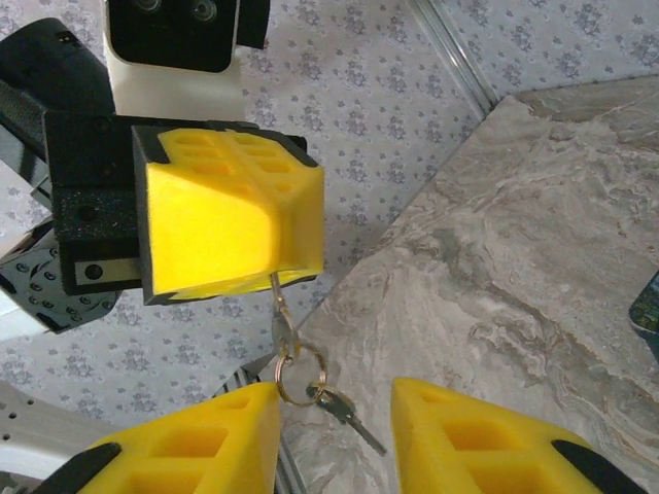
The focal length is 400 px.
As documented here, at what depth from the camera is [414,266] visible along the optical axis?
24.30 inches

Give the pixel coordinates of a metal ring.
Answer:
(299,376)

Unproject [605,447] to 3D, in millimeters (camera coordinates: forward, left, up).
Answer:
(311, -214, -157)

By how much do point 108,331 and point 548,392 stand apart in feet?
2.073

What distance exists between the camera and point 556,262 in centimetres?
45.0

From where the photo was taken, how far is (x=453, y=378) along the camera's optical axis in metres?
0.443

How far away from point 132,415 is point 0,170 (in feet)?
1.453

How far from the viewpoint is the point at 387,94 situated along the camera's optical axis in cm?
74.1

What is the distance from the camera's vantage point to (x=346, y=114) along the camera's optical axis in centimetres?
72.3

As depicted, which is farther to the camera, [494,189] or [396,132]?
[396,132]

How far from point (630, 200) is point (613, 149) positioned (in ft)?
0.317

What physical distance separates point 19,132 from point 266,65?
540 mm

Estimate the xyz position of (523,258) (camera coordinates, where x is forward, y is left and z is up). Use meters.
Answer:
(0.485, -0.232, -0.015)

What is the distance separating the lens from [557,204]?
1.654ft

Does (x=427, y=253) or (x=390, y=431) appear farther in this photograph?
(x=427, y=253)

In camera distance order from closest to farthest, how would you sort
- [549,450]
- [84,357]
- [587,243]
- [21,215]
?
[549,450] → [587,243] → [21,215] → [84,357]

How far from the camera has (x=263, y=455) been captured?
3.02 inches

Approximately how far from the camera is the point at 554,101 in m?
0.649
